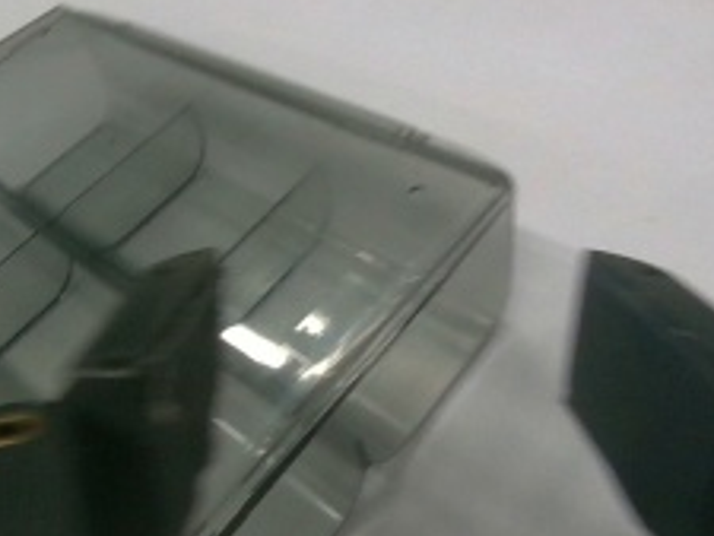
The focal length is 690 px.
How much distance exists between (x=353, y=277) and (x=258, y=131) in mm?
52

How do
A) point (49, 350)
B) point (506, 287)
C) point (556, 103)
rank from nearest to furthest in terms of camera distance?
point (506, 287) < point (49, 350) < point (556, 103)

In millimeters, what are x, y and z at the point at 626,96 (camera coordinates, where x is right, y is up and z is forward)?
(88, 56, 230)

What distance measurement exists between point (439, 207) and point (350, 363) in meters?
0.044

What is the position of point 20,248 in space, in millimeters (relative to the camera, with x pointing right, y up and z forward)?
(-115, 7, 230)

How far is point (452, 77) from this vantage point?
252 millimetres

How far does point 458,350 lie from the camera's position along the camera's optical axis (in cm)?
16.6

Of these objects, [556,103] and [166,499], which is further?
[556,103]

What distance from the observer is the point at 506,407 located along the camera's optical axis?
17.0 centimetres

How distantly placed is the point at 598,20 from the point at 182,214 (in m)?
0.167

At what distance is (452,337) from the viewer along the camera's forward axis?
0.515 ft

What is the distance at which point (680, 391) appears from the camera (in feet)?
0.250

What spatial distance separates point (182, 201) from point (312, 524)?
0.122m

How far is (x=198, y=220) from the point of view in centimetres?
22.7

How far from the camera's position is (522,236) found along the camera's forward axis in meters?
0.201

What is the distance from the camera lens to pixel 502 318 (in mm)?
185

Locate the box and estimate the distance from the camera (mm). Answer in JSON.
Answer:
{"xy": [134, 185], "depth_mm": 242}

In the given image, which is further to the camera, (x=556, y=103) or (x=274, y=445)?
(x=556, y=103)
